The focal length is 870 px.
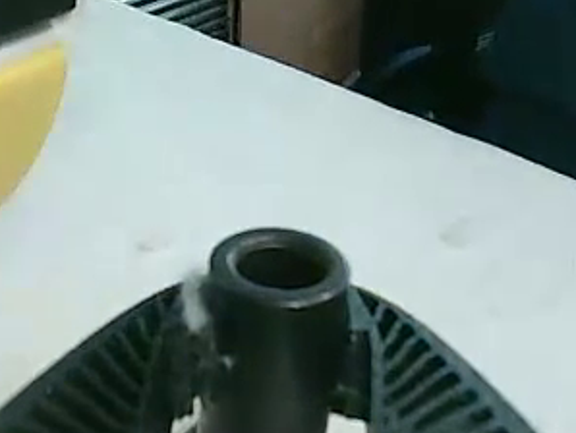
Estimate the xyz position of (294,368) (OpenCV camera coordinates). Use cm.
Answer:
(0.1, 2.0, 11.8)

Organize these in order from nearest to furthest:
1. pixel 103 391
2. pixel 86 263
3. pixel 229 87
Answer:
pixel 103 391 → pixel 86 263 → pixel 229 87

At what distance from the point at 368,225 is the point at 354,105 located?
4.97 inches

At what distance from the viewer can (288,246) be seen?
12.9 centimetres

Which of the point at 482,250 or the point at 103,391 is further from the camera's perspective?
the point at 482,250

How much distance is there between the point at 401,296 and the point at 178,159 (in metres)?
0.135

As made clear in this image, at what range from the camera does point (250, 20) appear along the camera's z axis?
1.187 meters

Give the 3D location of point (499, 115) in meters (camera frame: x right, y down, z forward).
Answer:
(0.127, -0.061, 0.517)

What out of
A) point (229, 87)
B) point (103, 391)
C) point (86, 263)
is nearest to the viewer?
point (103, 391)

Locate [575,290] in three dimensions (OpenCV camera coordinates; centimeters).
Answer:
(12.5, 3.2, 38.0)

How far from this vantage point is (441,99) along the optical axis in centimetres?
61.1

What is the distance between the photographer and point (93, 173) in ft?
1.332

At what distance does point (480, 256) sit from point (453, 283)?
1.11 inches

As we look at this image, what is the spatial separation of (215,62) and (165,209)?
168mm

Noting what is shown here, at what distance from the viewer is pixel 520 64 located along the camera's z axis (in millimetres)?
499

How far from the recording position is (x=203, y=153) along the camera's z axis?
43.6 cm

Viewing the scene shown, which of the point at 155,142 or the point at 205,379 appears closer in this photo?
the point at 205,379

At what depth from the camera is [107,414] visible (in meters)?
0.100

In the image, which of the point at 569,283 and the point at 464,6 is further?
the point at 464,6

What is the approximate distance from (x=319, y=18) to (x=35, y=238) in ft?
3.575

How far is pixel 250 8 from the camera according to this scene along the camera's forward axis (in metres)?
1.178

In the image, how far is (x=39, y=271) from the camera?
341 millimetres

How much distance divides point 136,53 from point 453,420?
0.459m
